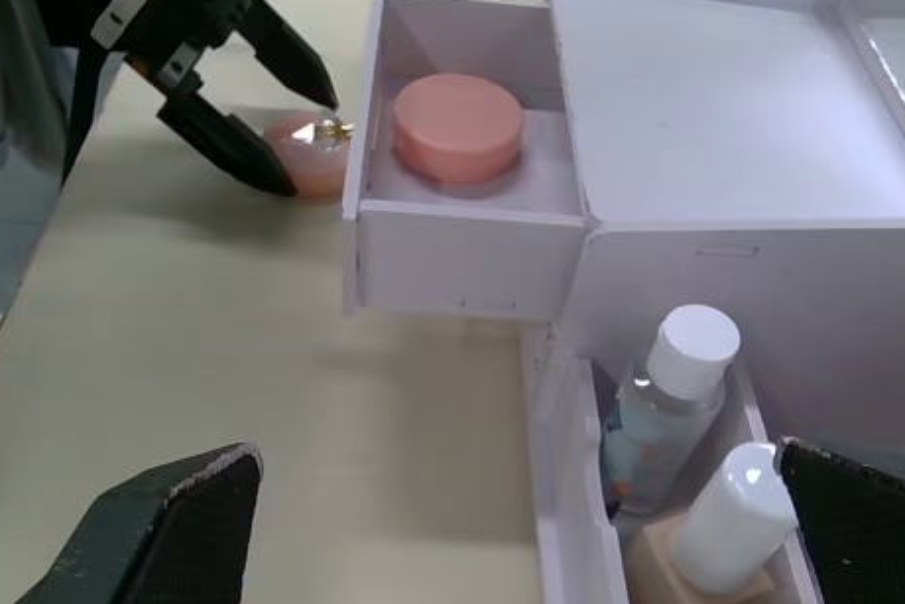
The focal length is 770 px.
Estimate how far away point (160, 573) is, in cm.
6.9
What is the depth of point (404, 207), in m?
0.261
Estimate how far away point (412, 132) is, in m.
0.319
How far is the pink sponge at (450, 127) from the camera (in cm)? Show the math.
True size ~ 5.6 cm
Edges: (396, 127), (522, 127)
Size in the image = 522 - 396 = 126 px
Distance = focal length * true size / size in the image = 770 * 5.6 / 126 = 34.2 cm
